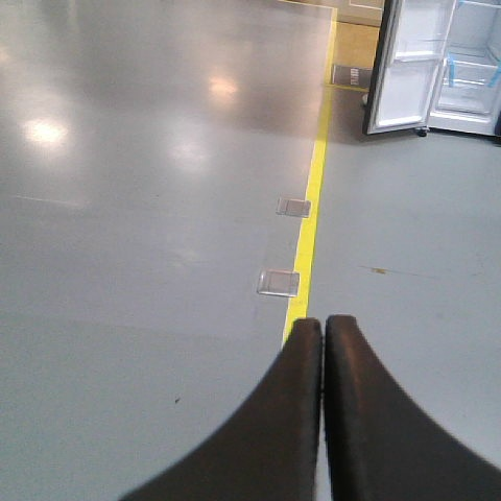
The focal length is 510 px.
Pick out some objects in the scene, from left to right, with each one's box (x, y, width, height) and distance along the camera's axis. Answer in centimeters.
metal floor plate: [258, 269, 42, 28], 153.0 cm
metal floor plate: [277, 197, 34, 21], 190.2 cm

